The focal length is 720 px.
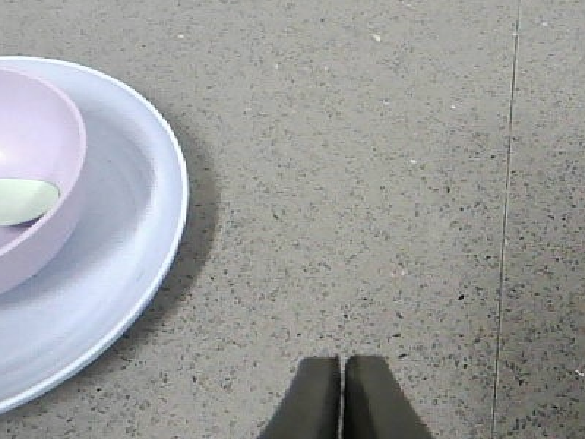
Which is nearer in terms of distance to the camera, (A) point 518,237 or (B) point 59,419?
(B) point 59,419

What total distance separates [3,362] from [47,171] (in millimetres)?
103

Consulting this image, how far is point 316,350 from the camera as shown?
336mm

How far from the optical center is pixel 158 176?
1.247 ft

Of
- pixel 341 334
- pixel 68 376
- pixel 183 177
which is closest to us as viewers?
pixel 68 376

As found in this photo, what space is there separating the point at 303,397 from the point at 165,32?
0.424m

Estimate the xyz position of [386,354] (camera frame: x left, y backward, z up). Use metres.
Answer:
(-0.044, -0.332, -0.062)

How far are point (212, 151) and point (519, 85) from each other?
0.627 ft

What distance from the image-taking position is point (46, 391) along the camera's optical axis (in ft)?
1.001

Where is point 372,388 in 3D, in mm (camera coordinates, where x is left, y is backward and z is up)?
(-11, -103, -24)

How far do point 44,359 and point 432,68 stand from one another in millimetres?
280

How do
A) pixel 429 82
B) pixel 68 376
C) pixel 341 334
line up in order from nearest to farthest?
pixel 68 376, pixel 341 334, pixel 429 82

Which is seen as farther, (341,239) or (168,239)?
(341,239)

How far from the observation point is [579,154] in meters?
0.403

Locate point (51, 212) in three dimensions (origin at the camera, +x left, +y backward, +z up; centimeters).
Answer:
(10.2, -31.9, 0.3)

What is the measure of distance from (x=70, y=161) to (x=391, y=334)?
177 mm

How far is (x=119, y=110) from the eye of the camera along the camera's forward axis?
408 millimetres

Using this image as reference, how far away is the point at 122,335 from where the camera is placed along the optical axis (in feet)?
1.138

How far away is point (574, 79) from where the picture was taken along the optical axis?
442 mm

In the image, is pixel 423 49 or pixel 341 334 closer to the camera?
pixel 341 334

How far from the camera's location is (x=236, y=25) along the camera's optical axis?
490mm

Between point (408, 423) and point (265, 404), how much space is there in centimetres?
23.6

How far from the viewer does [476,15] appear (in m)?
0.484
